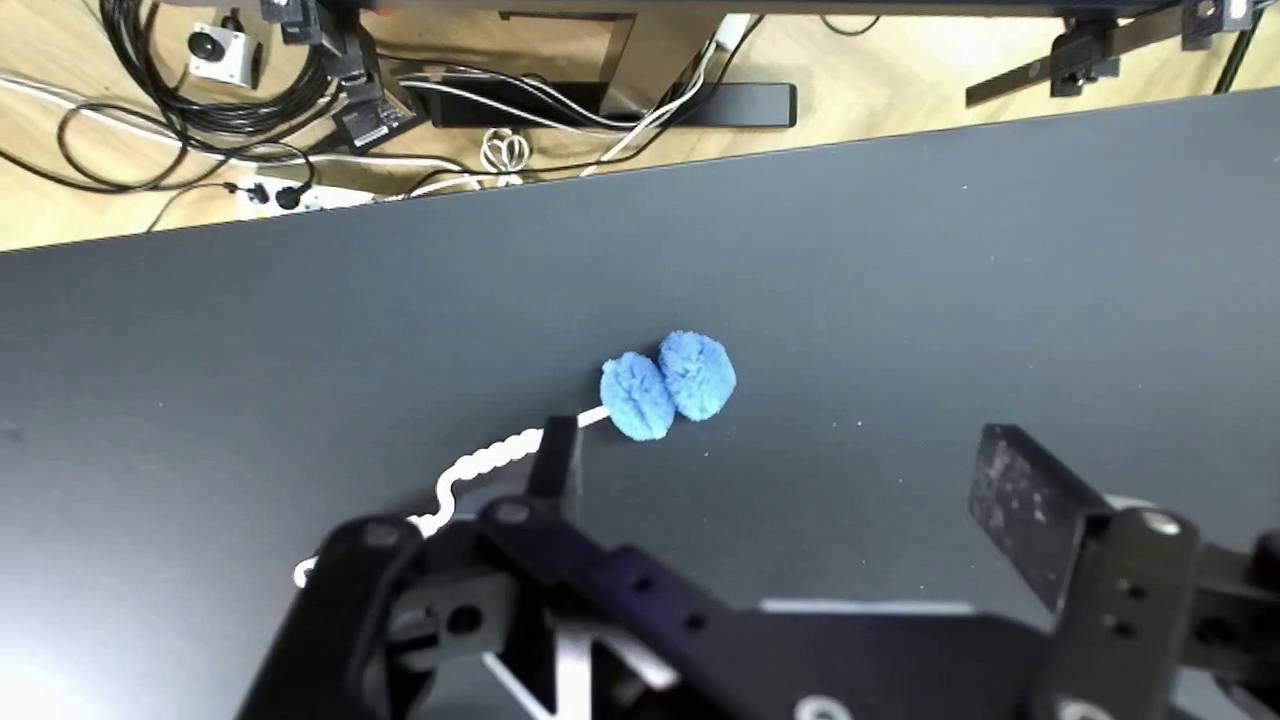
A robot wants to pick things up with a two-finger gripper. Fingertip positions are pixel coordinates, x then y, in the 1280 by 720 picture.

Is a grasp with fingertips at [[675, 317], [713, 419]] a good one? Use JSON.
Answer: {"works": true}

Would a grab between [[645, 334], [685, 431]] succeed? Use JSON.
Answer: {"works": true}

